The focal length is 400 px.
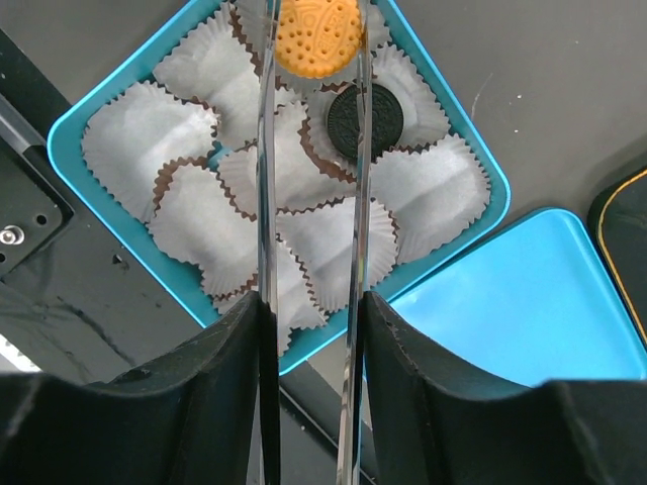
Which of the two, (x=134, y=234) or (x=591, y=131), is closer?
(x=134, y=234)

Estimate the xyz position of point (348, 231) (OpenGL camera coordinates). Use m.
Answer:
(0.017, 0.009, -0.266)

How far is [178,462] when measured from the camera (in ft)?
0.198

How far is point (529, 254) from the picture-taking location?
27.8 centimetres

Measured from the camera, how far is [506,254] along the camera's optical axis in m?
0.277

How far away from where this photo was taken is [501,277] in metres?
0.282

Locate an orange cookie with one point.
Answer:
(320,37)

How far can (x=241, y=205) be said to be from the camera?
0.790 feet

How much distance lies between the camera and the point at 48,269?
0.270 m

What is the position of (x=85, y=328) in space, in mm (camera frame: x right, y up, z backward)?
(-171, -60, -281)

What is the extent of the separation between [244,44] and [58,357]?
0.831 ft

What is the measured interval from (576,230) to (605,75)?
0.100m

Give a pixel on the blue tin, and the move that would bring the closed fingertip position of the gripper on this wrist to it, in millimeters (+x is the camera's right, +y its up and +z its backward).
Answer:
[64, 136], offset (-133, 78, -57)

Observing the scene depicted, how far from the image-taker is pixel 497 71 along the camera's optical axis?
24.6 cm

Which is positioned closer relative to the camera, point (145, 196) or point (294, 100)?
point (294, 100)

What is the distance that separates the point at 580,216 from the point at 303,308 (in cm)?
20.2

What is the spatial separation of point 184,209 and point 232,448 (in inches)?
7.15

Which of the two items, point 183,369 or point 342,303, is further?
point 342,303

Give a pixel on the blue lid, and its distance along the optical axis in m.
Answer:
(526, 304), 0.288 m

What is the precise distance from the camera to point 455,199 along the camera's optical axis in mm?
257
